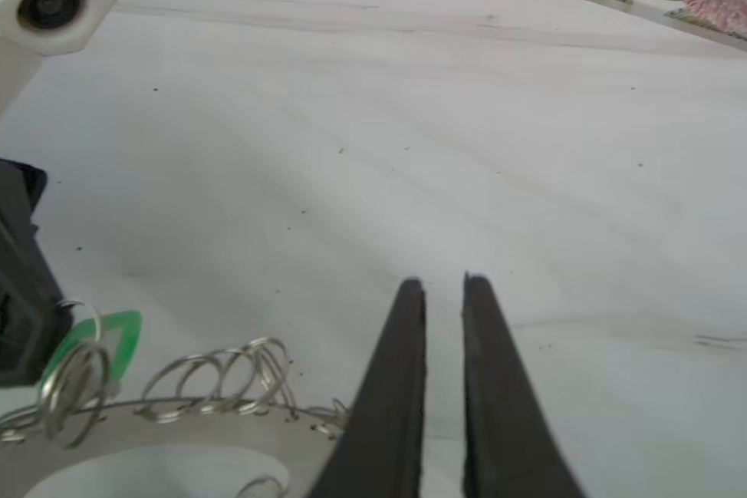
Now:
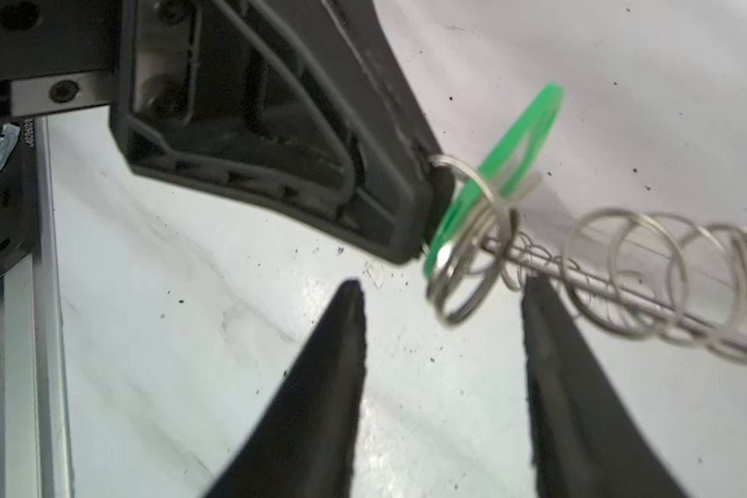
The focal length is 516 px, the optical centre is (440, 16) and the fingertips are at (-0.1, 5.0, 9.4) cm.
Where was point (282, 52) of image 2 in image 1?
out of view
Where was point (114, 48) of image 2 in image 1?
out of view
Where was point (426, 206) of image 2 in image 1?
[51, 330]
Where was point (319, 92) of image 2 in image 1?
out of view
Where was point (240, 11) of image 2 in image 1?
out of view
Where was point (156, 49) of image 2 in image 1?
out of view
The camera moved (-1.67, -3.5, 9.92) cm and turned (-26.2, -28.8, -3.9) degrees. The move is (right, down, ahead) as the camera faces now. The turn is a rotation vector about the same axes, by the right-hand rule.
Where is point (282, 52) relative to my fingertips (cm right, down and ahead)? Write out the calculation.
Same point in image 1: out of view, so can't triangulate
Depth by eye ≈ 9.4 cm
Right of the camera = (x - centre x) × depth / focal length = (282 - 440) × 9.4 / 516 = -2.9 cm
Down from the camera = (y - centre y) × depth / focal length = (52 - 16) × 9.4 / 516 = 0.7 cm
From the fingertips = (right, down, depth) - fingertips = (-2.9, 0.7, 9.4) - (-0.1, 5.0, 9.4) = (-2.8, -4.3, 0.0) cm
Would closing now pinch that exact spot? no
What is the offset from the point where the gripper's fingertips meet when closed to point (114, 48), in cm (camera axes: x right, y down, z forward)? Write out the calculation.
Same point in image 1: out of view, so can't triangulate
Depth by eye ≈ 11.9 cm
Right of the camera = (x - centre x) × depth / focal length = (114 - 440) × 11.9 / 516 = -7.5 cm
Down from the camera = (y - centre y) × depth / focal length = (48 - 16) × 11.9 / 516 = 0.7 cm
From the fingertips = (right, down, depth) - fingertips = (-7.5, 0.7, 11.9) - (-0.1, 5.0, 9.4) = (-7.4, -4.3, 2.5) cm
Would closing now pinch that exact spot? no
